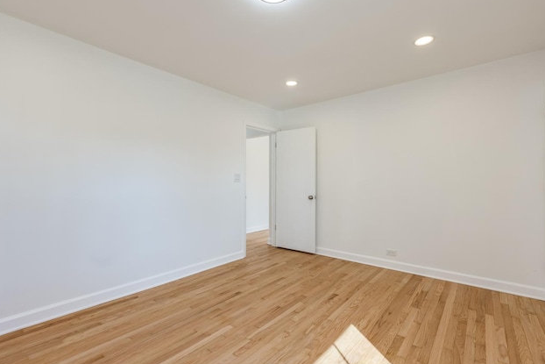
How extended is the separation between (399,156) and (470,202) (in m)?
0.97

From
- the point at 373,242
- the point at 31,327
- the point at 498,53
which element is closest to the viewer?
the point at 31,327

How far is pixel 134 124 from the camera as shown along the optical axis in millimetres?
2841

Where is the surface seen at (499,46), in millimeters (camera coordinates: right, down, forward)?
(2260, -1341, 2532)

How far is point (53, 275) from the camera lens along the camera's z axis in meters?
2.30

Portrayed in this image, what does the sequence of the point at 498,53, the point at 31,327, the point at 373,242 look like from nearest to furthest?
the point at 31,327 < the point at 498,53 < the point at 373,242

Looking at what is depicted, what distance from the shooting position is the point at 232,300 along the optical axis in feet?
8.57

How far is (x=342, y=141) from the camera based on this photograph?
4049mm

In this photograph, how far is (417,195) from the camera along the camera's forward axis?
3.34 meters

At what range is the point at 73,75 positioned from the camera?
2.43 metres

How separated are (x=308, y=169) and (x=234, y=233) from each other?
1.61 metres

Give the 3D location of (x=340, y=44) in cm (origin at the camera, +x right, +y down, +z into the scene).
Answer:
(66, -133, 247)

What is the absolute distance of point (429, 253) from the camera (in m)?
3.24

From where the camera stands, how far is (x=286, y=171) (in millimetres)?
4589

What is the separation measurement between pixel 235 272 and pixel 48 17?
317 cm

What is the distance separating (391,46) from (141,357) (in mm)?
3351

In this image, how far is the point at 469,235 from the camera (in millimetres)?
2986

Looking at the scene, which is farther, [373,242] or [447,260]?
[373,242]

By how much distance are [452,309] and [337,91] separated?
9.73ft

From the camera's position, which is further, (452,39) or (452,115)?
(452,115)

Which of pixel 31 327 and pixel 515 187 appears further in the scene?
pixel 515 187

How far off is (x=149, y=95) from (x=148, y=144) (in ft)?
1.87

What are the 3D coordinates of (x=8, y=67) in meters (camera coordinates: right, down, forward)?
(-2.16, -0.94, 2.11)
